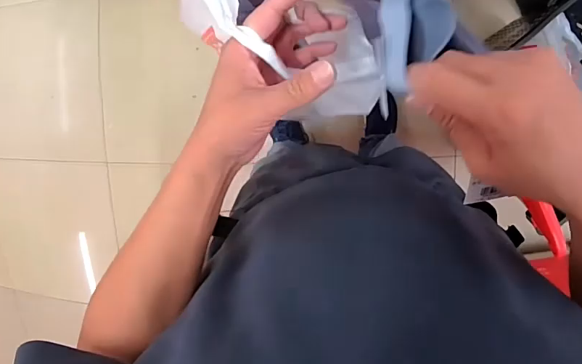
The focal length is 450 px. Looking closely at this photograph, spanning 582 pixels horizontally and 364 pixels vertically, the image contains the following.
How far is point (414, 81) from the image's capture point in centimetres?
23.7

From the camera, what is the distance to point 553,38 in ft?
3.153

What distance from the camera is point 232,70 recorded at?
1.039ft

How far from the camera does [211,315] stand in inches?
11.70

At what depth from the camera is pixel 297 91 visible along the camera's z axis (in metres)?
0.291

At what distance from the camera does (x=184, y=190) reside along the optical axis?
0.340m

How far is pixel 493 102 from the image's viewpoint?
201mm

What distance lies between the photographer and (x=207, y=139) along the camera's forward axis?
0.329 metres
